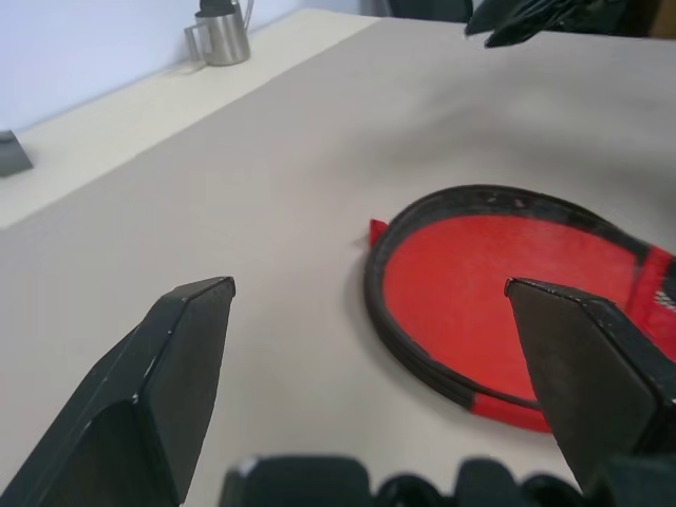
- quick q: the surface at x=428, y=251 farther from cam than the surface at x=3, y=135? Answer yes or no.
= no
- Compute the depth of the surface at x=367, y=180 in camera coordinates. (in cm) Number only.
= 38.6
- Distance of the surface at x=661, y=284 from the lens in cm? Number only.
= 24.8
- distance camera the surface at x=648, y=263
(in cm) Number only.
= 26.1
- how far is the surface at x=391, y=312 from the surface at x=3, y=135 in real life
(in cm) Number only.
= 48.2
- What's the camera depth reading for the surface at x=391, y=312 in cm? Number only.
= 25.2
